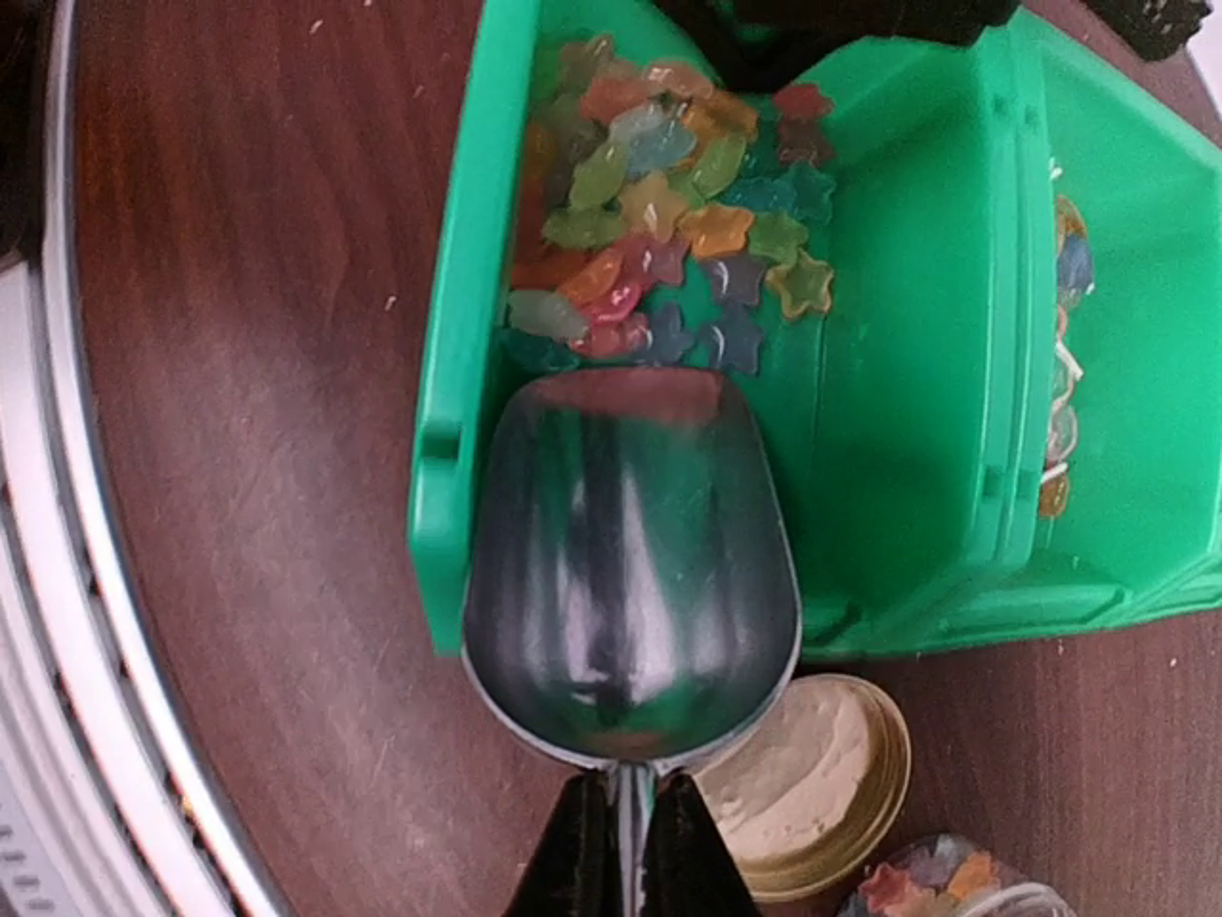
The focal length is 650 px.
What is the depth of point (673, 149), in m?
0.163
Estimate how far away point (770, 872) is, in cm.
19.3
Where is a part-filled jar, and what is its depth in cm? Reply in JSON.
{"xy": [946, 885], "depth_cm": 18.9}
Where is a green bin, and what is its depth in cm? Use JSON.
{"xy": [449, 383], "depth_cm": 10.1}
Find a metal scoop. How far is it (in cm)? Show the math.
Pixel: (631, 554)
Endpoints: (464, 642), (799, 642)
Size in the image = 799 − 464 = 335 px
Real size ≈ 5.5 cm
Distance = focal length × real size ÷ size in the image = 650 × 5.5 ÷ 335 = 10.7 cm
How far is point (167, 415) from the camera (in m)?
0.165
